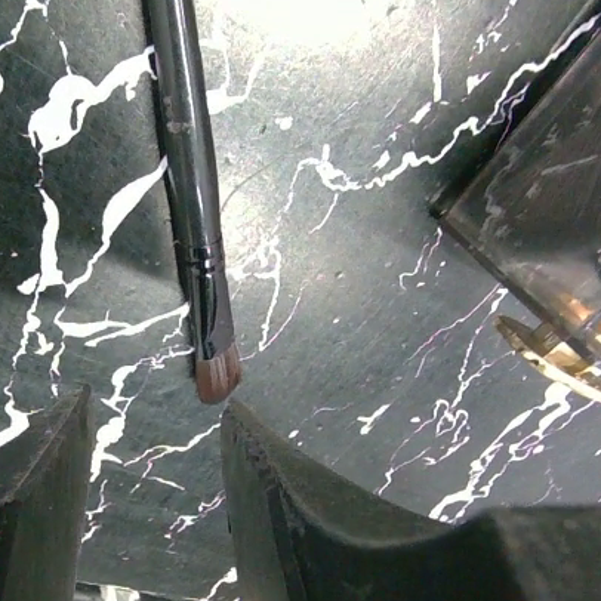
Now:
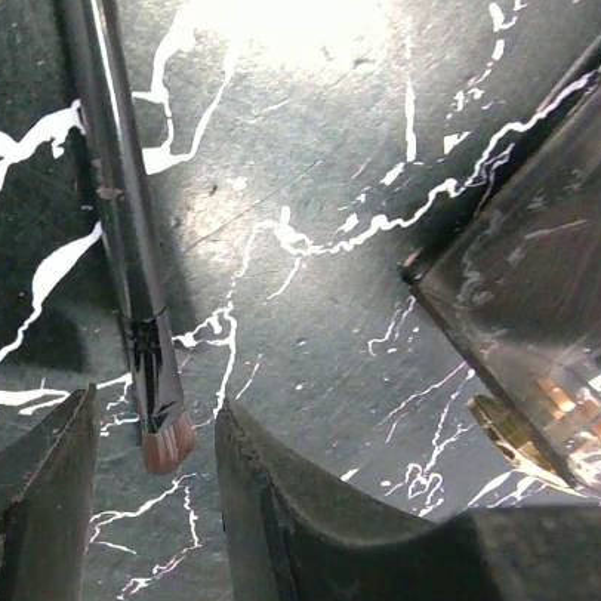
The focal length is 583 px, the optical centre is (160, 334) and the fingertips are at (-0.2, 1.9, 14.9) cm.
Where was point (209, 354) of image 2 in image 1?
[256, 287]
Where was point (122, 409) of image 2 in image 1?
[176, 341]
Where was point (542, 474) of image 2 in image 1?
[568, 380]
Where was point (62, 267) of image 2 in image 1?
[130, 202]
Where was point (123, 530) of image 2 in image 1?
[173, 465]
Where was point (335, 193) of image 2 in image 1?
[370, 131]
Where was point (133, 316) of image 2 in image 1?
[192, 247]
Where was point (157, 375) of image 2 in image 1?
[210, 307]
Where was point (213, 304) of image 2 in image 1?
[261, 238]
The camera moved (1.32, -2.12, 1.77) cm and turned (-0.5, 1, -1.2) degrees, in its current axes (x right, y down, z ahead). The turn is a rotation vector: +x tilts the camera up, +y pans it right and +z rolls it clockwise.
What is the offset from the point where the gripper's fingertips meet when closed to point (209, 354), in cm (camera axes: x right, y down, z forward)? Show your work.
Match in image 1: (256, 287)
Lens distortion: small
Corrected for the turn = (256, 287) rotated by (0.5, -1, 1.2) degrees = (247, 284)
Parallax in y = 284 - 354 = -70 px
Pixels from centre = 284 - 334 = -50 px
Depth = (focal length * move down - pixels from centre * move ahead) / parallax = (583 * (-2.12) - (-50) * 1.77) / (-70) = (-1235.96 - (-88.5)) / (-70) = -1147.46 / (-70) = 16.4 cm
Right of the camera = (x - centre x) * depth / focal length = (209 - 160) * 16.4 / 583 = 1.4 cm
Down from the camera = (y - centre y) * depth / focal length = (354 - 334) * 16.4 / 583 = 0.6 cm
Offset = (right, down, depth) - fingertips = (1.4, 0.6, 16.4) - (-0.2, 1.9, 14.9) = (1.6, -1.3, 1.5) cm
Between the fingers? no
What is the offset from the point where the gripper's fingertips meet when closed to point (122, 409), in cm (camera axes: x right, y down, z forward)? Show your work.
Match in image 1: (176, 341)
Lens distortion: small
Corrected for the turn = (176, 341) rotated by (0.5, -1, 1.2) degrees = (166, 336)
Parallax in y = 336 - 409 = -73 px
Pixels from centre = 336 - 334 = 2 px
Depth = (focal length * move down - pixels from centre * move ahead) / parallax = (583 * (-2.12) - 2 * 1.77) / (-73) = (-1235.96 - 3.54) / (-73) = -1239.5 / (-73) = 17.0 cm
Right of the camera = (x - centre x) * depth / focal length = (122 - 160) * 17.0 / 583 = -1.1 cm
Down from the camera = (y - centre y) * depth / focal length = (409 - 334) * 17.0 / 583 = 2.2 cm
Offset = (right, down, depth) - fingertips = (-1.1, 2.2, 17.0) - (-0.2, 1.9, 14.9) = (-0.9, 0.3, 2.1) cm
Between the fingers? maybe
